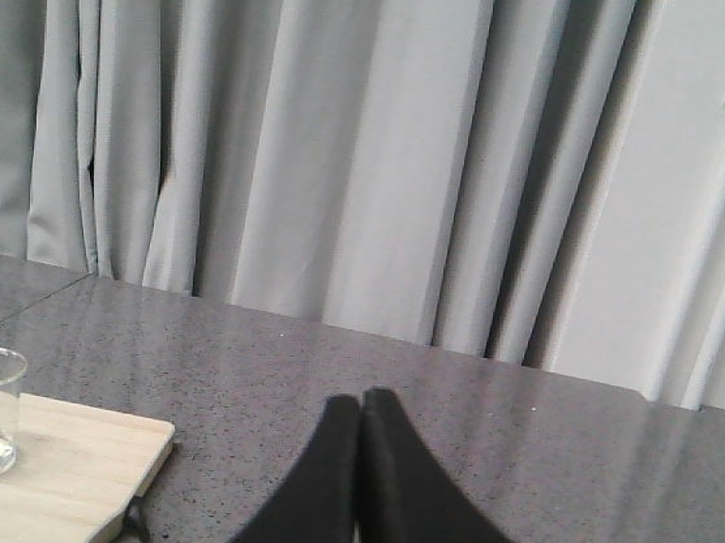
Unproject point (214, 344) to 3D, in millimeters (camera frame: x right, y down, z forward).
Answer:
(-148, 73, 640)

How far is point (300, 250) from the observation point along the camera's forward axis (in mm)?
756

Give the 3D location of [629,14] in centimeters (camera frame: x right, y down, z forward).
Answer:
(28.5, -27.5, 68.3)

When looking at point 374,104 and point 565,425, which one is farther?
point 374,104

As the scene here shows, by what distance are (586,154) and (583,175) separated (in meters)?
0.027

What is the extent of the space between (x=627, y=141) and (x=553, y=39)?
137 mm

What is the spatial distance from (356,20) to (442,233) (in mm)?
258

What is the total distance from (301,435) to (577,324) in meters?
0.398

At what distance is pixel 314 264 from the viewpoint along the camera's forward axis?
0.767 meters

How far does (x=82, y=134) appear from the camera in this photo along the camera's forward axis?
71.3cm

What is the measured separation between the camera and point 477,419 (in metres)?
0.598

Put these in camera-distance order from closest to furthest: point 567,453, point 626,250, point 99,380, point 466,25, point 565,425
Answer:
point 99,380
point 567,453
point 565,425
point 466,25
point 626,250

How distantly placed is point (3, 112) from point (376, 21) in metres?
0.435

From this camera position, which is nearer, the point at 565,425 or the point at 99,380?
the point at 99,380

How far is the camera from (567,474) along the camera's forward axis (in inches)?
21.02

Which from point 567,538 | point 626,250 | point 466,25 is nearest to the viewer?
point 567,538

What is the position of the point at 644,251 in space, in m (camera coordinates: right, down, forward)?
(0.322, -0.022, 0.730)

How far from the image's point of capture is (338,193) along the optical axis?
29.80 inches

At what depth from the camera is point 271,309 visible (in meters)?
0.771

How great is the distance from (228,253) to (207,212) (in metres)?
0.054

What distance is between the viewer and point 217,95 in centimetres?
72.1

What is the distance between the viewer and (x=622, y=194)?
716 mm
